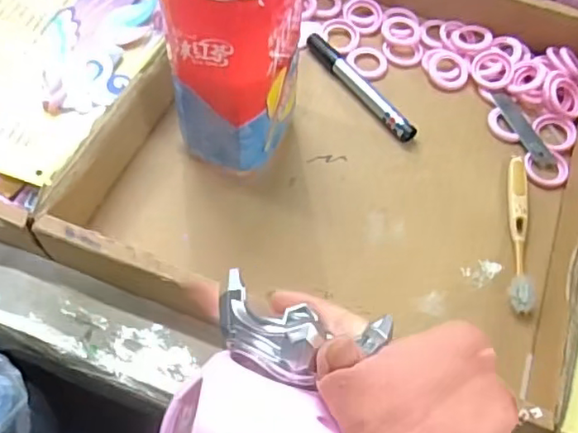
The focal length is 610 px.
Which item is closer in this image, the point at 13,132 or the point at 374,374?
the point at 374,374

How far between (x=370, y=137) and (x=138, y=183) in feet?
0.624

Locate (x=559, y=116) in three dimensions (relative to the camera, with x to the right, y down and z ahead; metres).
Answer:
(0.234, -0.087, 0.513)

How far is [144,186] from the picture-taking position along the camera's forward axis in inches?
18.62

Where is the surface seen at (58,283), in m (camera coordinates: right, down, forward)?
(-0.162, 0.047, 0.436)

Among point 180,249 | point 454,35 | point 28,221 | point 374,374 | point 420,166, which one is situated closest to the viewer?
point 374,374

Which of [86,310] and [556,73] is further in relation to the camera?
[556,73]

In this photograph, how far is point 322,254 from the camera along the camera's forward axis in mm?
457

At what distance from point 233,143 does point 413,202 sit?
0.487 ft

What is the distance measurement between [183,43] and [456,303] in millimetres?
258

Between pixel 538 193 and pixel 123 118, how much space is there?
0.333m

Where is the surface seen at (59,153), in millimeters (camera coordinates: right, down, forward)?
(-165, -45, 445)

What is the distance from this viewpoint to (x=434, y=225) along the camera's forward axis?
18.33 inches

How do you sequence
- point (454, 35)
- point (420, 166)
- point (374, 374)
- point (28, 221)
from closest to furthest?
point (374, 374) → point (28, 221) → point (420, 166) → point (454, 35)

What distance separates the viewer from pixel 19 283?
17.07 inches

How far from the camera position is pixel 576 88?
52.4 cm

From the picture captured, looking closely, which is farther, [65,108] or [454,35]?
[454,35]

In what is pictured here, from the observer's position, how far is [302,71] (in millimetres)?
534

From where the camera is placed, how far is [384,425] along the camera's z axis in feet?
0.734

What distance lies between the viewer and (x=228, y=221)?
46.4cm

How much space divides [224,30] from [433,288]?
0.232 meters

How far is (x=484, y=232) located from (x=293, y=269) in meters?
0.151

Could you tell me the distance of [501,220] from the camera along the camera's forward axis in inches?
18.36
